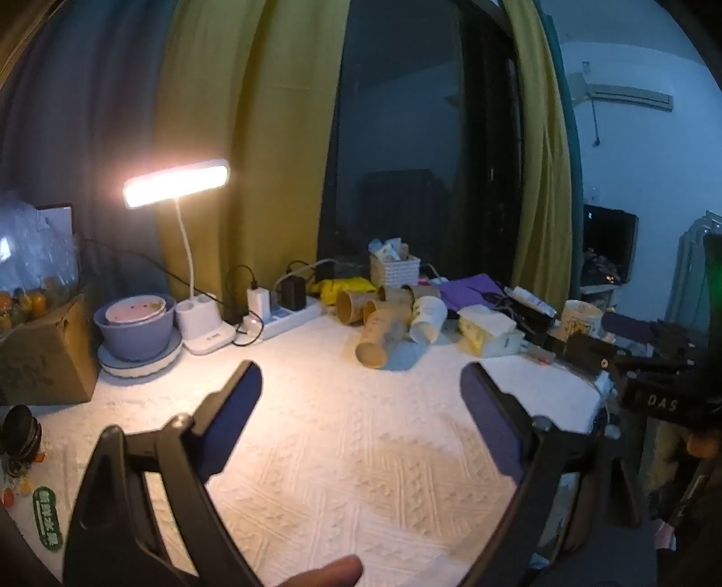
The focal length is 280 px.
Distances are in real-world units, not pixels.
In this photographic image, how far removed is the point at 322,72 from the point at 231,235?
0.388 metres

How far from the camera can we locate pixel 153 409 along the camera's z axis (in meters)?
0.269

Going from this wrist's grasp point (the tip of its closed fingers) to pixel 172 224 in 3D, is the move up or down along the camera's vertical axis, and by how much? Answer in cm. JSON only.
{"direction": "up", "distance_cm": 15.2}

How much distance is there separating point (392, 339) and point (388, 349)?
0.020 meters

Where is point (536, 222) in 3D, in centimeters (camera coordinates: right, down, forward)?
(75.3, -29.5, 97.6)

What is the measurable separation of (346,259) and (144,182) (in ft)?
1.796

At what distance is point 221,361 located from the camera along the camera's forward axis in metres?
0.413

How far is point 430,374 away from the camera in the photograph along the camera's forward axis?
1.346 feet

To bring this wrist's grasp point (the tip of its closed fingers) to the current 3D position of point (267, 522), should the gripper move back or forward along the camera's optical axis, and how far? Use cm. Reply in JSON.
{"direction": "forward", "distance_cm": 3.9}

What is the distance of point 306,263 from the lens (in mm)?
564

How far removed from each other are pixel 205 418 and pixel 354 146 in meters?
0.772

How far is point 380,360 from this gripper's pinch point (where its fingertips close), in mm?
293

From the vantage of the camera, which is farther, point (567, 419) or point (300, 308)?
point (300, 308)

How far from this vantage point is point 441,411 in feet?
1.080

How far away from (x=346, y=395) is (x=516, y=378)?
27.3cm

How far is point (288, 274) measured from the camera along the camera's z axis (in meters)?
0.550

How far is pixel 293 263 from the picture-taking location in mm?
585

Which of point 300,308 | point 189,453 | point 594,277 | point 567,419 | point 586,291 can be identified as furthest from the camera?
point 594,277

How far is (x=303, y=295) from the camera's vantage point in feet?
1.893

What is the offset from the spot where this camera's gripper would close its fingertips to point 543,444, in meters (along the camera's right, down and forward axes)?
(0.055, 0.011, -0.071)

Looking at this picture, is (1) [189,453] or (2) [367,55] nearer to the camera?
(1) [189,453]

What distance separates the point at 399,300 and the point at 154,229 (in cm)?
51.0

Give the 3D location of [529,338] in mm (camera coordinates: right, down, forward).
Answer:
(347, 94, 483)

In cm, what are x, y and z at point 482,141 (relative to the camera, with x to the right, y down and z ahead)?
(55.3, -67.7, 102.2)

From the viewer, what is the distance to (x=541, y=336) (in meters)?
0.476

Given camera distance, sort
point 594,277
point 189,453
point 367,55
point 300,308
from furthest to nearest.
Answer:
point 594,277 → point 367,55 → point 300,308 → point 189,453

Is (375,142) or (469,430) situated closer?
(469,430)
